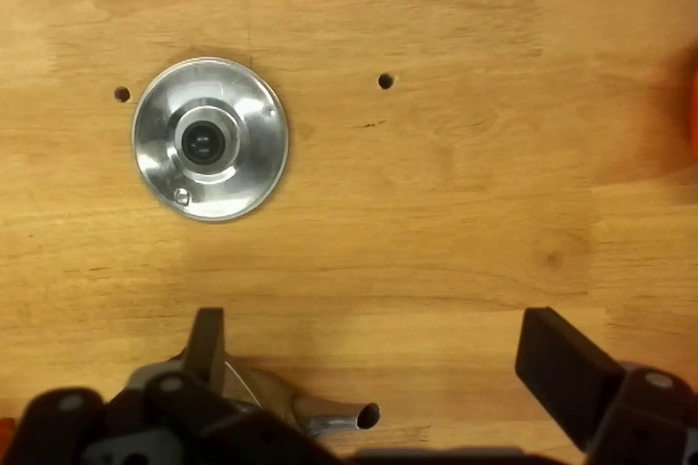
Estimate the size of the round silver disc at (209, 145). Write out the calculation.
Real size ≈ 9.6 cm
Edges: (209, 57), (209, 221)
Apparent size = 221 - 57 = 164 px
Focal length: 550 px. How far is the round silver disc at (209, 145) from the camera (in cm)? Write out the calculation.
Distance from the camera = focal length · real size / apparent size = 550 · 9.6 / 164 = 32.2 cm
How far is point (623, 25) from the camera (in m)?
0.32
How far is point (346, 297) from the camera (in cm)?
35.7
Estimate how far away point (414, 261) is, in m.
0.35
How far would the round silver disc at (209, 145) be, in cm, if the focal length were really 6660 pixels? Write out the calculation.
Distance from the camera = focal length · real size / apparent size = 6660 · 9.6 / 164 = 389.9 cm
